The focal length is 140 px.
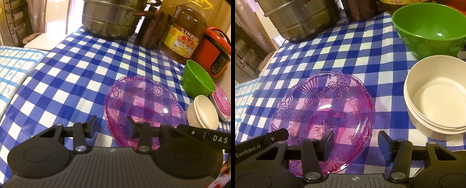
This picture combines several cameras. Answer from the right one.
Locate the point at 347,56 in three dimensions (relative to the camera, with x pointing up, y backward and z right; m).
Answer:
(0.088, -0.335, -0.007)

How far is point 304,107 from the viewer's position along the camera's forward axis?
28.2cm

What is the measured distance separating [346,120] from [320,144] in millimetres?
137

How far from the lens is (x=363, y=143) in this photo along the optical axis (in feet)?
0.66

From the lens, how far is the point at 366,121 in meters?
0.21

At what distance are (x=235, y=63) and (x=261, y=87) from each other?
171.8cm

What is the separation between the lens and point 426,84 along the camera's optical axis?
0.691ft

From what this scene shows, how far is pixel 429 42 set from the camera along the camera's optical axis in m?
0.18

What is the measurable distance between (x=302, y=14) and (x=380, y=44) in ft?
0.85

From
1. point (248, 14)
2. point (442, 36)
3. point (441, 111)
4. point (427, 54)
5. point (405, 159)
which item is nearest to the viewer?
point (405, 159)

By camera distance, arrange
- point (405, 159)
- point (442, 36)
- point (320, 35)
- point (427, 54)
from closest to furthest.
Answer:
point (405, 159) → point (427, 54) → point (442, 36) → point (320, 35)

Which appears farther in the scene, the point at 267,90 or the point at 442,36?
the point at 267,90

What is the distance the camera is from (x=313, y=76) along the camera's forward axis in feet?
1.05

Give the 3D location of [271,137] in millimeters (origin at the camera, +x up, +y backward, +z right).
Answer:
(-55, -159, -101)

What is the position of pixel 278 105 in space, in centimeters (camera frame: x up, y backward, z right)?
(-2.5, -31.3, -17.1)

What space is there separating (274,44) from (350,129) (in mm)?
1560

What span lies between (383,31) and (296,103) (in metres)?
0.28

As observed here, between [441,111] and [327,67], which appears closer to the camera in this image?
[441,111]

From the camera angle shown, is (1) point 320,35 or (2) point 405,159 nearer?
(2) point 405,159

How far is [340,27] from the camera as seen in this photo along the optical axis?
17.29 inches

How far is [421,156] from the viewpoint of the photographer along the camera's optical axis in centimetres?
7.7

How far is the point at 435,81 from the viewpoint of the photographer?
208mm
